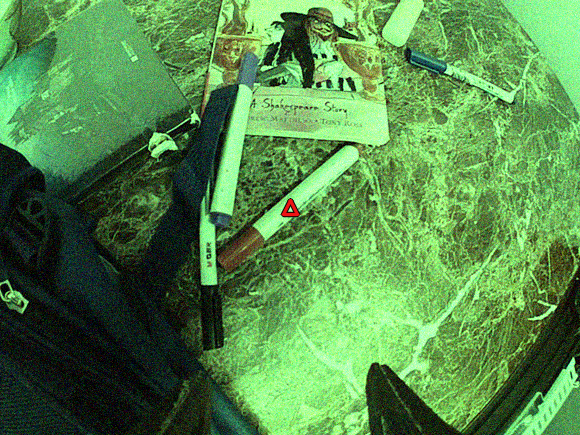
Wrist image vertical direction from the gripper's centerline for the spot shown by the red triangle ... Up.
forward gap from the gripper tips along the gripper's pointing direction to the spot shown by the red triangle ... 120 mm.
